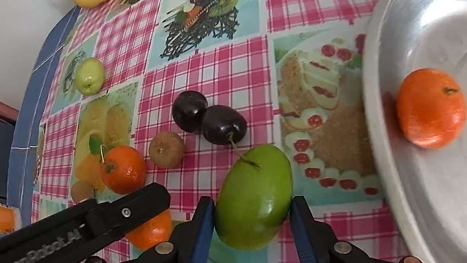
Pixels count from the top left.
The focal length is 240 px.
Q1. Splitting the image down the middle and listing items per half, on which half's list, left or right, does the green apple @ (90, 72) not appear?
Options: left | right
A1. right

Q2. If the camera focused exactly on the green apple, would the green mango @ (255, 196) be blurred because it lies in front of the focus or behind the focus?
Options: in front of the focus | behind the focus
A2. in front of the focus

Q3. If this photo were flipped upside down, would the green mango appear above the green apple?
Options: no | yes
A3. yes

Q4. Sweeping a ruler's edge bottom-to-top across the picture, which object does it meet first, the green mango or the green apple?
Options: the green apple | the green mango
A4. the green mango

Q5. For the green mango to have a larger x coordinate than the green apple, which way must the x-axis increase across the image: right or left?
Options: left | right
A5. right

